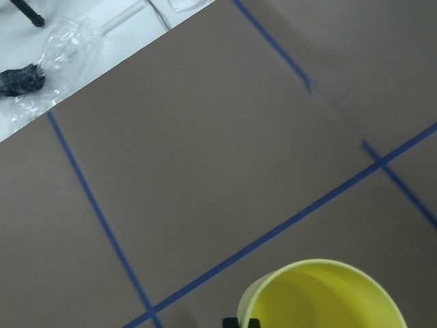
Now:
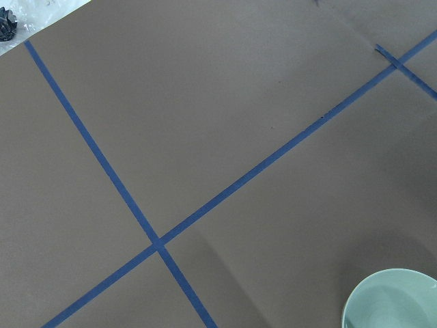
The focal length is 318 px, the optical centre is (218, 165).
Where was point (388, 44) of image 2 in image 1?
[374, 141]
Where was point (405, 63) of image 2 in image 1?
[388, 163]
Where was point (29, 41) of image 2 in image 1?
[50, 112]
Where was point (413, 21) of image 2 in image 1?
[405, 116]
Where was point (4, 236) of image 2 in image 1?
[29, 292]
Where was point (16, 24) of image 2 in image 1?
[43, 77]
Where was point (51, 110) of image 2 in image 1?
[68, 181]
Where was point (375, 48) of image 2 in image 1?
[362, 144]
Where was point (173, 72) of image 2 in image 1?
[172, 154]
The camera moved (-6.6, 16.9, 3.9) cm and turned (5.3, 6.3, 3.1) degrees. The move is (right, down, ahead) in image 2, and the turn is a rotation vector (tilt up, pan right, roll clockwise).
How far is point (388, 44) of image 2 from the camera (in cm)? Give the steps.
In image 1: (374, 141)
Lens distortion: small
With the camera's turn undone = (374, 141) rotated by (-5.3, -6.3, -3.1) degrees = (332, 164)
Disparity in y = 164 - 44 = 120 px
Pixels from centre = 164 - 165 = -1 px
Depth = (focal length * move down - pixels from centre * move ahead) / disparity = (318 * 16.9 - (-1) * 3.9) / 120 = (5374.2 - (-3.9)) / 120 = 5378.1 / 120 = 44.8 cm
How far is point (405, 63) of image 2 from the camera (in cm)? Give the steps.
In image 1: (388, 163)
Lens distortion: small
With the camera's turn undone = (388, 163) rotated by (-5.3, -6.3, -3.1) degrees = (346, 184)
Disparity in y = 184 - 63 = 121 px
Pixels from centre = 184 - 165 = 19 px
Depth = (focal length * move down - pixels from centre * move ahead) / disparity = (318 * 16.9 - 19 * 3.9) / 121 = (5374.2 - 74.1) / 121 = 5300.1 / 121 = 43.8 cm
